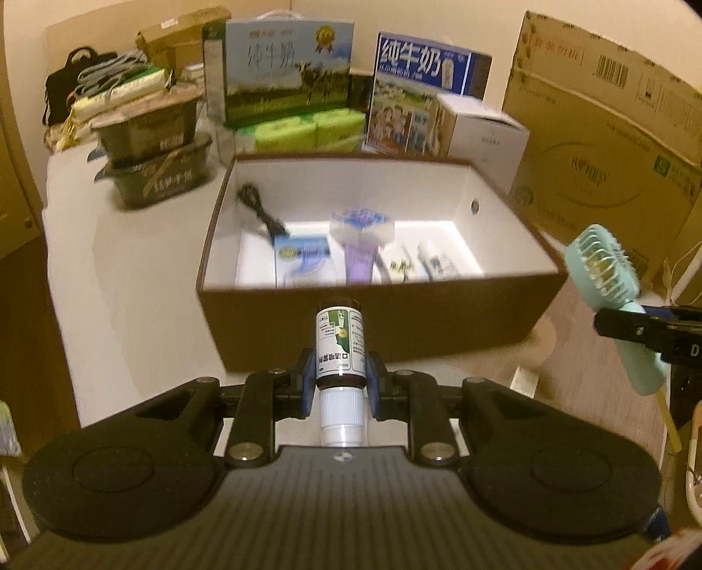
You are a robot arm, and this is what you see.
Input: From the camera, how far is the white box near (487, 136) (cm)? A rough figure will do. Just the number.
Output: 43
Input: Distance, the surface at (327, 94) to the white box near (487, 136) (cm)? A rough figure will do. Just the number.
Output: 34
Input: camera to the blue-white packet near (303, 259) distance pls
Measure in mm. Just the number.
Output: 365
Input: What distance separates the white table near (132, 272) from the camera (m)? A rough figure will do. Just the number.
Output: 0.38
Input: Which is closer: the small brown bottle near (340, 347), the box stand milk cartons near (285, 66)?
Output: small brown bottle
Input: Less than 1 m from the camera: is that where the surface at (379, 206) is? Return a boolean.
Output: true
